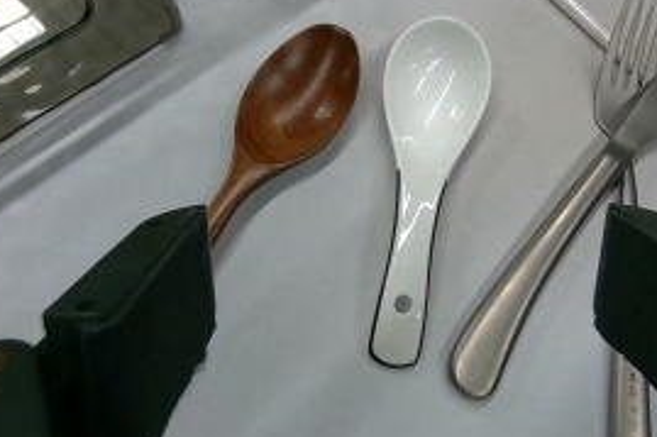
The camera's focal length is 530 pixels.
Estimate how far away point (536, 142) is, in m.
0.217
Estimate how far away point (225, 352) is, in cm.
17.7
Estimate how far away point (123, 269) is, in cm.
7.6
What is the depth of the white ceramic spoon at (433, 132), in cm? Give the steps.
Physical span ~ 12.3 cm
Opposite edges: (423, 334), (440, 17)
Apparent span = sqrt((440 - 423)**2 + (334 - 17)**2) = 317 px
Distance = focal length * physical span / apparent span = 530 * 12.3 / 317 = 20.6 cm
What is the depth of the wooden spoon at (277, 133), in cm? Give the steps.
Physical span ~ 3.5 cm
Opposite edges: (242, 98), (304, 160)
Apparent span = sqrt((304 - 242)**2 + (160 - 98)**2) = 88 px
Distance = focal length * physical span / apparent span = 530 * 3.5 / 88 = 21.1 cm
